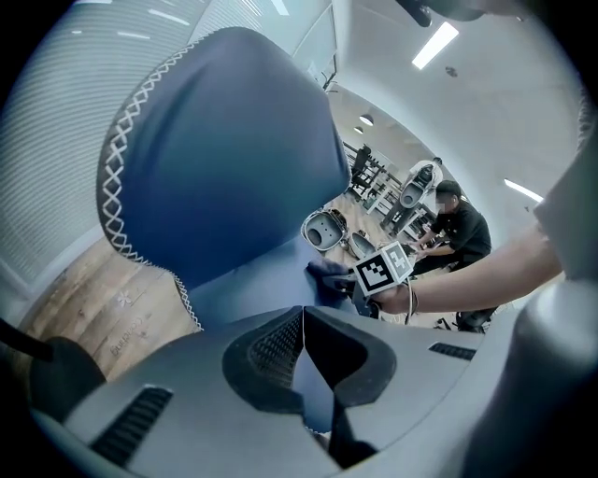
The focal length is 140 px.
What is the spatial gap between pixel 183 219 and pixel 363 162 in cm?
330.8

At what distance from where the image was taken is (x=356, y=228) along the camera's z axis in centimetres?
187.2

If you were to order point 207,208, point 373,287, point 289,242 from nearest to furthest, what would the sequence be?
point 207,208
point 373,287
point 289,242

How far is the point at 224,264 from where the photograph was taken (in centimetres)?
24.5

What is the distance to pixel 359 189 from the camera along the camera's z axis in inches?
131.10

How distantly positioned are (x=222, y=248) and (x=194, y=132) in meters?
0.172

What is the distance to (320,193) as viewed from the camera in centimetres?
35.1

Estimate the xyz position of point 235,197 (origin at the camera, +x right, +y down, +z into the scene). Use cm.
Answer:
(-8.5, -5.6, 17.9)

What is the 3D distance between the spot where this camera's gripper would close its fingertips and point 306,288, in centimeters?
23.8

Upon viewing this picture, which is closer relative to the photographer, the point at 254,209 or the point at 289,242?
the point at 254,209

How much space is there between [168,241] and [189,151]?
0.100 meters

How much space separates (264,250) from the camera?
1.111ft

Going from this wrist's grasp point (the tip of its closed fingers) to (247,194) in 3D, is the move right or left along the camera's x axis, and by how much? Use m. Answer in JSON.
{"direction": "left", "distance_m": 0.082}

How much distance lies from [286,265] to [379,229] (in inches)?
99.56

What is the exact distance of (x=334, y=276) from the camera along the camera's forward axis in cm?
31.3

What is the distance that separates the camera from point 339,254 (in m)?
1.252

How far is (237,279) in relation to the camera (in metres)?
0.271

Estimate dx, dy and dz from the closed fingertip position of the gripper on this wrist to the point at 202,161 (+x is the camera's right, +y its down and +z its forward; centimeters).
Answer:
(-10.4, -12.9, 0.4)

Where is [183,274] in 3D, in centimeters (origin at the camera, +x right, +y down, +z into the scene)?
(-17.5, 5.6, 17.7)

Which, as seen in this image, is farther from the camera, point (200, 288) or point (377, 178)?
point (377, 178)

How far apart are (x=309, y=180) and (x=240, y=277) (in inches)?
9.97

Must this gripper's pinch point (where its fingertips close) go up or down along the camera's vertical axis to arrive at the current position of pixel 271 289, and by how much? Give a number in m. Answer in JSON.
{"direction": "down", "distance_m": 0.059}

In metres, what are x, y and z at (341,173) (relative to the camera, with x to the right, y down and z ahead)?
(0.112, -0.173, 0.346)

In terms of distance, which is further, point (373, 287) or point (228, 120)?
point (373, 287)

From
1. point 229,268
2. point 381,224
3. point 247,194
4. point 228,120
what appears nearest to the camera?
point 228,120

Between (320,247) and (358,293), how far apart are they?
2.950 ft

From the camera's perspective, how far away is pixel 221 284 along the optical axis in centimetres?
24.7
